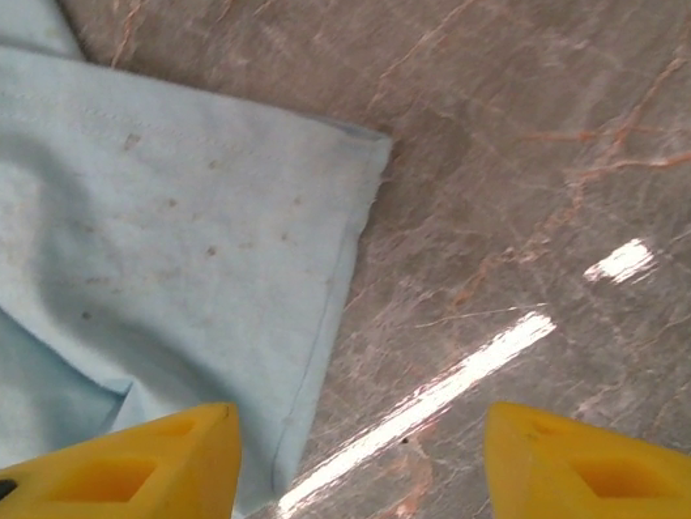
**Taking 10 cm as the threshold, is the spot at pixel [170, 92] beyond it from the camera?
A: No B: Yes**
B: Yes

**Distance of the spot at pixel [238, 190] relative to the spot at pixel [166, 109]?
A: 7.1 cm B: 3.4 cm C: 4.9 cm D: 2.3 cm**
B: 3.4 cm

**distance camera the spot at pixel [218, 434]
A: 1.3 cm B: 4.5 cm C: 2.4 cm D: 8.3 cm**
D: 8.3 cm

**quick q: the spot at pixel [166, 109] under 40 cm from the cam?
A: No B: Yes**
B: Yes

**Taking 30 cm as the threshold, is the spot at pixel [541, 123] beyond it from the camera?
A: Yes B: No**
B: No

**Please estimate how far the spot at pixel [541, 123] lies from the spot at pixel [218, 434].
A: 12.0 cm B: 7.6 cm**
A: 12.0 cm

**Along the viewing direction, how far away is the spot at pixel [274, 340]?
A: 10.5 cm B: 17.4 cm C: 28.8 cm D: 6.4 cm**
B: 17.4 cm

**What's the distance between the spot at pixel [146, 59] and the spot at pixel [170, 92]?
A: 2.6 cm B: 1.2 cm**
B: 1.2 cm

